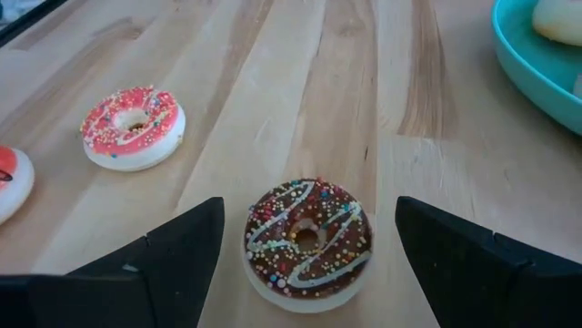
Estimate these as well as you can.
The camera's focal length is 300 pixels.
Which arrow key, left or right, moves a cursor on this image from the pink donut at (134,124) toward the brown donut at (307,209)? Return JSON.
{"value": "right"}
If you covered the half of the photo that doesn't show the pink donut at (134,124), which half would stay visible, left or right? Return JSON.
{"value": "left"}
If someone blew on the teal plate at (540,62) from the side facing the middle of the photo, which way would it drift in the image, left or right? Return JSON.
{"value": "right"}
